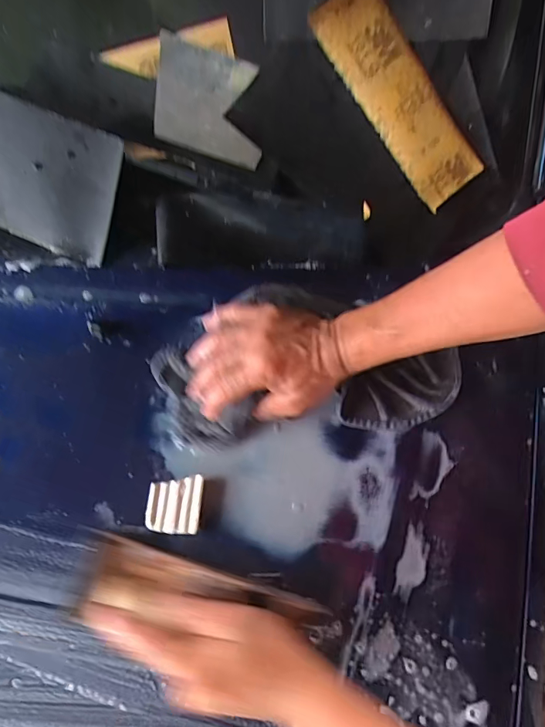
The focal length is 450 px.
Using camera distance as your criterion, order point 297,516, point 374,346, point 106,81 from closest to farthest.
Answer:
point 374,346, point 297,516, point 106,81

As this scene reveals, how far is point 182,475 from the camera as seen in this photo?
1.488ft

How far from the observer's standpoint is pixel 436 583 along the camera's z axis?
1.513 feet

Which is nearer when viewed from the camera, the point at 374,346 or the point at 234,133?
the point at 374,346

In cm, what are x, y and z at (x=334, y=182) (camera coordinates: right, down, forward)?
(7.2, -20.8, 51.3)

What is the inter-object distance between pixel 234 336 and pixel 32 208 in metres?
0.30

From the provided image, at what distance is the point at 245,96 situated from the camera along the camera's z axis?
495 mm

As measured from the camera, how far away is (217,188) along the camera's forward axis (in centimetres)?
49.9

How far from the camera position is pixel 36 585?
1.442 feet

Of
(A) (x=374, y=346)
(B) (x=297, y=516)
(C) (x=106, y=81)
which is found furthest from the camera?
(C) (x=106, y=81)

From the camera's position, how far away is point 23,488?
0.45 m

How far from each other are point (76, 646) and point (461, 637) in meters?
0.39

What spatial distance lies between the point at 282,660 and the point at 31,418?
331 mm

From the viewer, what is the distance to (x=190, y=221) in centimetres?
52.6

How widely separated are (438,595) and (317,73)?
58.8 centimetres

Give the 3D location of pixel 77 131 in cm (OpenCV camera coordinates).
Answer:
(-21.0, -25.0, 48.0)

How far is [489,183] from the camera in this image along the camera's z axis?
1.693 feet

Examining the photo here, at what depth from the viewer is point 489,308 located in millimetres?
329

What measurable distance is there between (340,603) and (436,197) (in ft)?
1.49

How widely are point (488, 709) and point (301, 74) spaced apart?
71.5 cm

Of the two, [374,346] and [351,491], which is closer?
[374,346]

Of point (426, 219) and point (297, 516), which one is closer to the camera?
point (297, 516)

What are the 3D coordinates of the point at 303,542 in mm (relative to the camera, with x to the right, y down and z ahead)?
(31, 180, 448)
